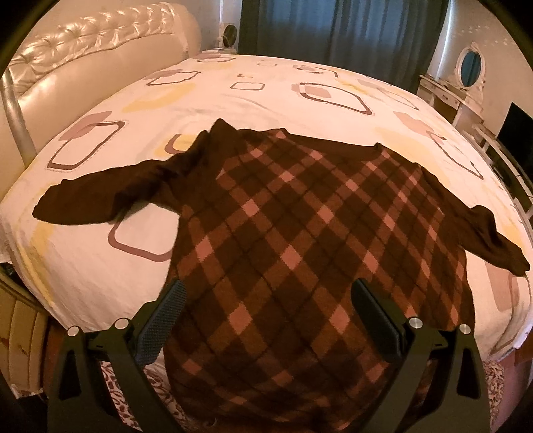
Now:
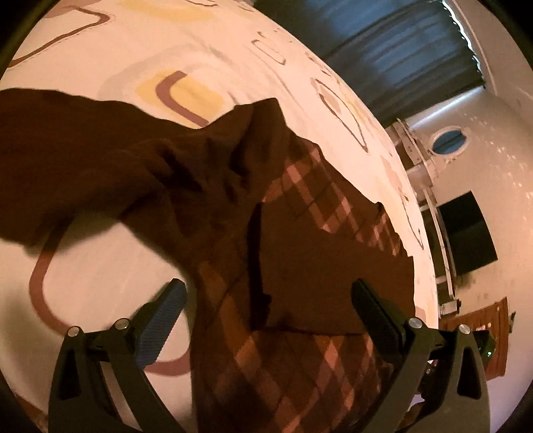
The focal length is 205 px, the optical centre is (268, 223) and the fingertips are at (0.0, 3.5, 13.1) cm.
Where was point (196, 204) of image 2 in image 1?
[178, 182]
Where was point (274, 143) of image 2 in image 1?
[223, 140]
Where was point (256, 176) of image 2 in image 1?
[212, 160]
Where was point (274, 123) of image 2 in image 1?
[221, 130]
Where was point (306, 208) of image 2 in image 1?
[265, 167]
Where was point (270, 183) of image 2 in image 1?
[224, 161]
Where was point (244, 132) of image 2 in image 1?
[201, 142]
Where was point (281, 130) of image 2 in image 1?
[229, 132]
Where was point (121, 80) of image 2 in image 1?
[144, 152]
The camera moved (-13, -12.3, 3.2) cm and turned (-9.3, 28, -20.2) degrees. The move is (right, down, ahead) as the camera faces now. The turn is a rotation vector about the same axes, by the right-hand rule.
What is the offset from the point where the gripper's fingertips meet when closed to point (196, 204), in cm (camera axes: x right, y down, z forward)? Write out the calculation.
Same point in image 1: (178, 182)
Lens distortion: too large to triangulate
Depth ≈ 11.3 cm
Right of the camera ≈ -4.2 cm
Down from the camera ≈ -1.1 cm
Offset = (right, down, depth) − fingertips = (-4.2, -1.1, 11.3) − (0.0, 3.5, 13.1) = (-4.2, -4.6, -1.8) cm
Between the fingers? no
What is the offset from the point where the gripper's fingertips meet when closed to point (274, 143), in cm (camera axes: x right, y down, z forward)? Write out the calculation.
Same point in image 1: (223, 140)
Lens distortion: small
Without the rotation = (223, 140) rotated by (9.3, -28, 20.2) degrees = (140, 35)
Parallax in x = 140 − 274 = -134 px
Pixels from centre = 140 − 268 = -128 px
Depth = (focal length × move right − pixels from centre × move ahead) ÷ parallax = (205 × (-13) − (-128) × 3.2) ÷ (-134) = (-2665 − (-409.6)) ÷ (-134) = -2255.4 ÷ (-134) = 16.8 cm
Right of the camera ≈ 0.5 cm
Down from the camera ≈ -7.0 cm
Offset = (right, down, depth) − fingertips = (0.5, -7.0, 16.8) − (0.0, 3.5, 13.1) = (0.5, -10.5, 3.7) cm
Between the fingers? no
